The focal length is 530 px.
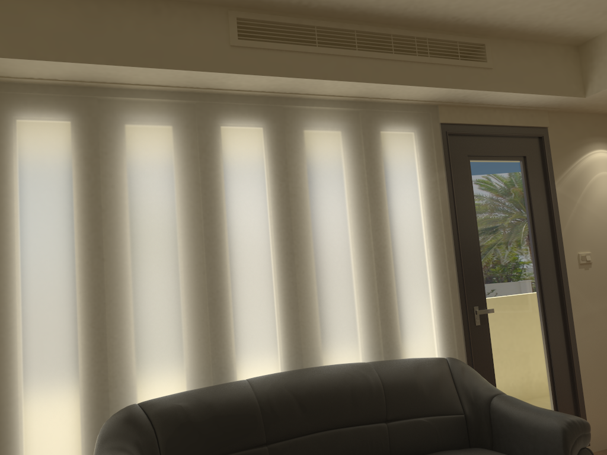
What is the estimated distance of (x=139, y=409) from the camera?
2.59 metres

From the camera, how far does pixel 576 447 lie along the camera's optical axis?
98.9 inches

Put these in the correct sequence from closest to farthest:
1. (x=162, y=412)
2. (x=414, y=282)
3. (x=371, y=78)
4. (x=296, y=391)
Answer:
(x=162, y=412) → (x=296, y=391) → (x=371, y=78) → (x=414, y=282)

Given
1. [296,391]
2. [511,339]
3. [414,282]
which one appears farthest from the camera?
[511,339]

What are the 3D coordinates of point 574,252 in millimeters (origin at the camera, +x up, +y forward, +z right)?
(-194, 4058, 2093)

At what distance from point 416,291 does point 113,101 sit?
2.22 metres

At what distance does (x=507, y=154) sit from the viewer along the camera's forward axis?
13.1 ft

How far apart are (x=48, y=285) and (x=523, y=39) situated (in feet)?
11.4

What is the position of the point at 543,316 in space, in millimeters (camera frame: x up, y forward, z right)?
(-661, 3920, 1788)

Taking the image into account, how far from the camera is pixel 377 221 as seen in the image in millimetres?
3471

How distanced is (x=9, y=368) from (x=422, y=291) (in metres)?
2.45

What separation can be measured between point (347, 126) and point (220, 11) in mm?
1069

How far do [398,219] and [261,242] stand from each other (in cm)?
97

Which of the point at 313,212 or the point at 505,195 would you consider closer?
the point at 313,212

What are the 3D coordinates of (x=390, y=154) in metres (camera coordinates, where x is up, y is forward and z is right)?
(0.50, 3.57, 0.59)

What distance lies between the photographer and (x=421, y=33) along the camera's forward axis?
343cm

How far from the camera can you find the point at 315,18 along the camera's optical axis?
125 inches

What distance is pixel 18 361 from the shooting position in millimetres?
2650

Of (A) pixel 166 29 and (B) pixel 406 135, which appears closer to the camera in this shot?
(A) pixel 166 29

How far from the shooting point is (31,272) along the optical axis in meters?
2.72

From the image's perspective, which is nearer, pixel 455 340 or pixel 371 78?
pixel 371 78

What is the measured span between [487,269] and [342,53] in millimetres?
1860

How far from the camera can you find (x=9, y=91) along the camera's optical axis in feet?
9.17
